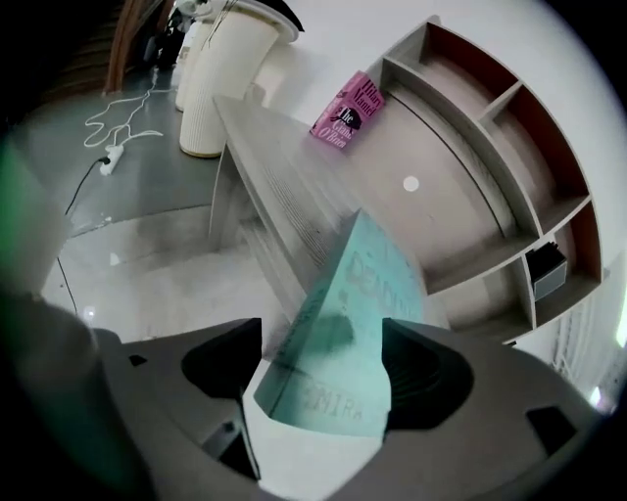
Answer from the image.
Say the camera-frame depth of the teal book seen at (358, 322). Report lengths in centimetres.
10.4cm.
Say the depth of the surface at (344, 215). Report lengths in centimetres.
25.2cm.
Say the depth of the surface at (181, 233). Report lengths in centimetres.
55.5cm.
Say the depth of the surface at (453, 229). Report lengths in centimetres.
36.0cm.
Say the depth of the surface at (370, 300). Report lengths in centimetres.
11.7cm.
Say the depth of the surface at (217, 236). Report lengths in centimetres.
61.4cm.
